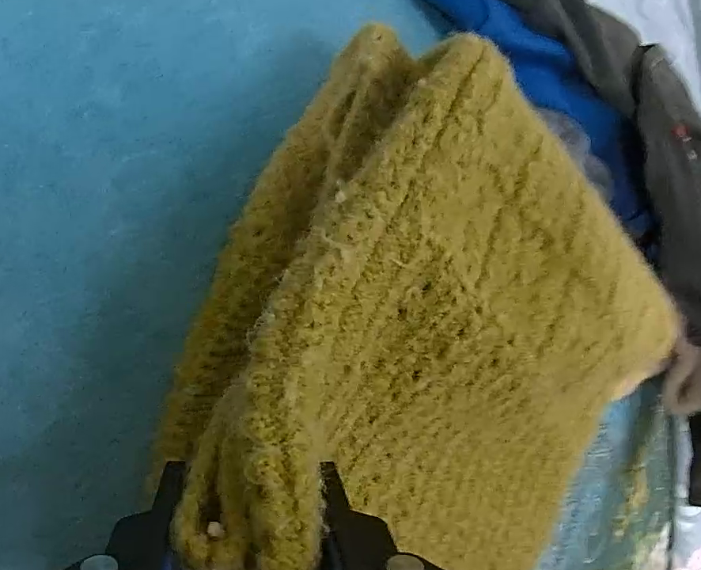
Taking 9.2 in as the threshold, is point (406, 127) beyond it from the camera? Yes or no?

No.

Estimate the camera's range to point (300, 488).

0.093 m.

